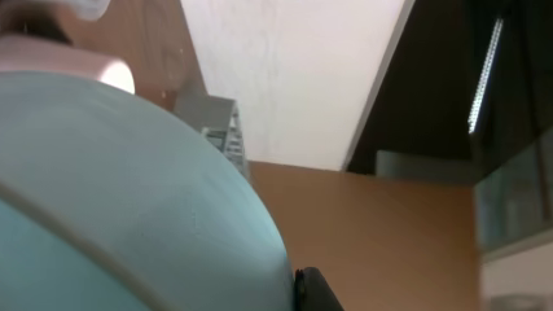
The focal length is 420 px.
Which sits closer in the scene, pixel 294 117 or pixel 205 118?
pixel 205 118

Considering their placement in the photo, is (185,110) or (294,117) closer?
(185,110)

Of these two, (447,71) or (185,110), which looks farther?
(447,71)

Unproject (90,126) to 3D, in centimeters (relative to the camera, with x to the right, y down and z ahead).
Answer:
(-3.3, -0.5, 7.4)

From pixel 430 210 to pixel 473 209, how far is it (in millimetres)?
130

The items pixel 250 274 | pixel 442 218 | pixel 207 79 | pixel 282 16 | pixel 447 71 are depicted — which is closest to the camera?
pixel 250 274

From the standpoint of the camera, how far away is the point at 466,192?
1.264m

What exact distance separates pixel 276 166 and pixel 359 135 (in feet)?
0.989

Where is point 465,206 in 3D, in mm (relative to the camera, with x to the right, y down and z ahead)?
(564, 152, 1243)

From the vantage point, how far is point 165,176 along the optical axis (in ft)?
0.250

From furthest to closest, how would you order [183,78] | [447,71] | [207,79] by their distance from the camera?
[207,79] > [447,71] > [183,78]

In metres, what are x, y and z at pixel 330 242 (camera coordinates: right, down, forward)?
(0.154, 0.246, 1.198)

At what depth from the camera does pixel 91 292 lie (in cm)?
13.4

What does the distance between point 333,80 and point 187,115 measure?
30.8cm

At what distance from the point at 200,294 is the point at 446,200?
130.2 centimetres

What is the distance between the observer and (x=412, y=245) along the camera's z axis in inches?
46.97

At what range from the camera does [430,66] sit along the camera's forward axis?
0.810m

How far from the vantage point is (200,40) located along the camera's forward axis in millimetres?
767

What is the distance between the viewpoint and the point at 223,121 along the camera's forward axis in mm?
723

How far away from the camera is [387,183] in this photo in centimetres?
127.8

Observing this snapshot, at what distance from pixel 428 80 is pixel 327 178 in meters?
0.507

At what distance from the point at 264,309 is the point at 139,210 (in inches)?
1.05

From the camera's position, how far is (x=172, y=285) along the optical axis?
0.060 m
